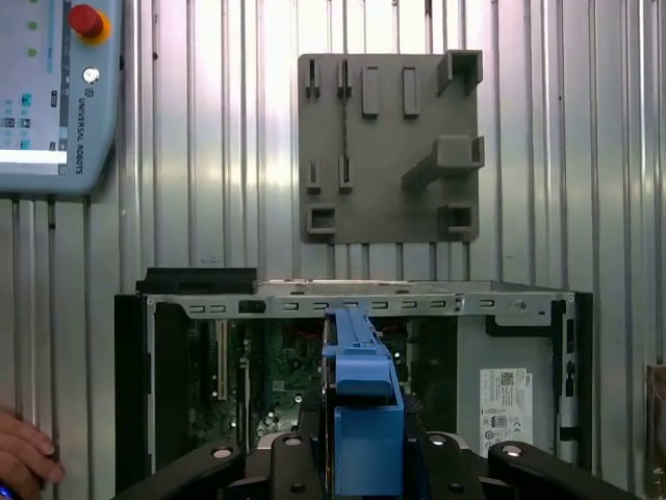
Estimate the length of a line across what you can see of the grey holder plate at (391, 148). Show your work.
Actual size ≈ 21.6 cm
Edge pixels: (389, 55), (392, 242)
Size in pixels = sqrt((392 - 389)^2 + (242 - 55)^2) = 187 px
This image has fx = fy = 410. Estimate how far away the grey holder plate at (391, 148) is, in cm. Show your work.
Distance from the camera = focal length * actual size / size in pixels = 410 * 21.6 / 187 = 47.4 cm
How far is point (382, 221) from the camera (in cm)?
47.8
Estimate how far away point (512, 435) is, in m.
0.327
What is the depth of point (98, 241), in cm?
47.2
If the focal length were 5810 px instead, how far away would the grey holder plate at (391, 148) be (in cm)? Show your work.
Distance from the camera = focal length * actual size / size in pixels = 5810 * 21.6 / 187 = 671.1 cm
